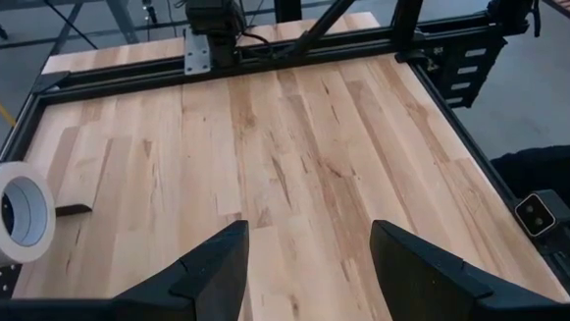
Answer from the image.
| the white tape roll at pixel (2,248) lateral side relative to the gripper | Left |
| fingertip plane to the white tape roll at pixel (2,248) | 0.177 meters |
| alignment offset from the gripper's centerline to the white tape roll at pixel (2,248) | 0.298 meters to the left / 0.118 meters down |
